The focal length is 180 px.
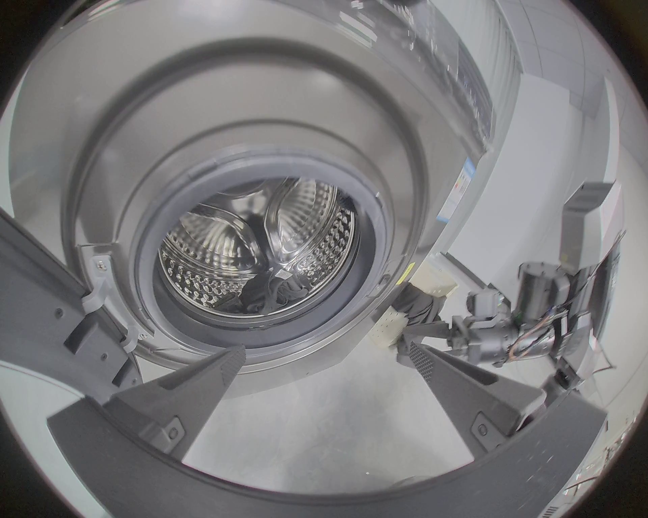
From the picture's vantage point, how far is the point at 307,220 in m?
0.525

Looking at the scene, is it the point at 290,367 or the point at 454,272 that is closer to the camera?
the point at 290,367

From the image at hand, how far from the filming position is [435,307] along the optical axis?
0.529 m

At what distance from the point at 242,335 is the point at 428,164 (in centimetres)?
39.6

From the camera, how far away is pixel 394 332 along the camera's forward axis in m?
0.656

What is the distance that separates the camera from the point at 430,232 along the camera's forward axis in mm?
285

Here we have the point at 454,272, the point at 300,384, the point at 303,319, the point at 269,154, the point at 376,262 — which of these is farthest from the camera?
the point at 454,272

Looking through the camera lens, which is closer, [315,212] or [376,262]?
[376,262]

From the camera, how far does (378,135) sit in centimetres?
13.6

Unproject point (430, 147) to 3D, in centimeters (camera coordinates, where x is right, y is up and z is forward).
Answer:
(12.1, 12.6, 15.9)

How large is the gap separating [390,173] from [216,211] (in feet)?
1.269

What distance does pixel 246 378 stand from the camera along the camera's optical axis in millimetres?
328

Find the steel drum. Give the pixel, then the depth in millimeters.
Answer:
[271, 294], 334 millimeters

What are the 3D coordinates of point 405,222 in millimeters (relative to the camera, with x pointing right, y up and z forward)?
(118, 53, 237)

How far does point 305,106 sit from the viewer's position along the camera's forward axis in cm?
10.0

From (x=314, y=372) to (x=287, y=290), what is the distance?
1.235ft

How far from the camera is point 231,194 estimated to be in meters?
0.362

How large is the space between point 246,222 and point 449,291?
85.4 centimetres
